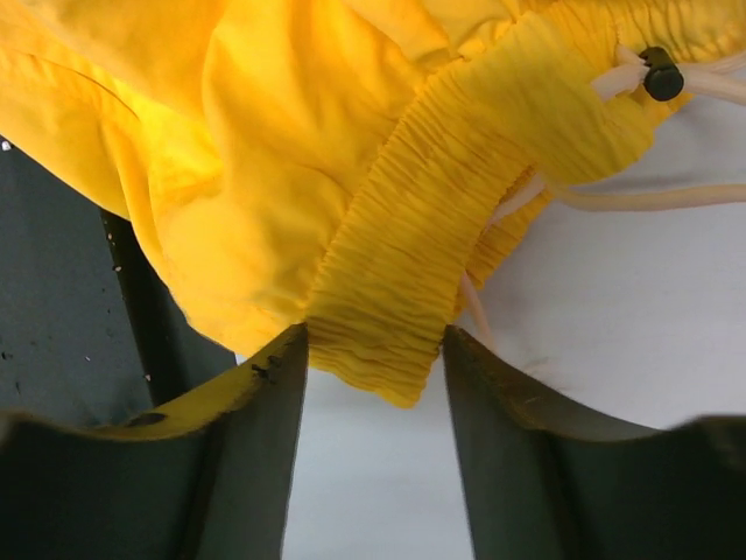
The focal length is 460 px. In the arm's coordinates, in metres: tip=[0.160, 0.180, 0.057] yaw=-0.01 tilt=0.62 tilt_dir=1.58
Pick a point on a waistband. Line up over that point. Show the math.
Waistband: pixel (396, 270)
Spot straight below the gripper: (374, 334)
Error right in the picture ~ 0.008 m
Error up in the picture ~ 0.021 m
Picture right, in the arm's axes = (cos(yaw), sin(yaw)) = (cos(-0.01), sin(-0.01)) = (1.000, -0.010)
Picture up, in the arm's axes = (-sin(yaw), cos(yaw)) = (0.010, 1.000)
Move = error right * picture right + error up * picture up = 0.008 * (1.000, -0.010) + 0.021 * (0.010, 1.000) = (0.008, 0.021) m
Target = tip + move = (0.160, 0.180) + (0.008, 0.021) = (0.168, 0.201) m
Length of the move = sqrt(0.008**2 + 0.021**2) = 0.022 m
Lined up to begin with (within 0.02 m)? 0.022 >= 0.02, so no
